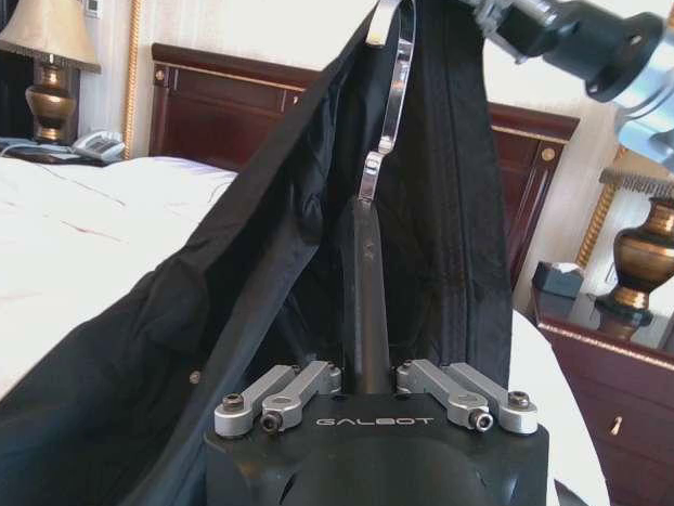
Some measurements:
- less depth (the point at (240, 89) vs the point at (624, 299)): the point at (624, 299)
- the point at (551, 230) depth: 1.68 m
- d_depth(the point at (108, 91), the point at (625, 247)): 0.98 m
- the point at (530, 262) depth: 1.71 m
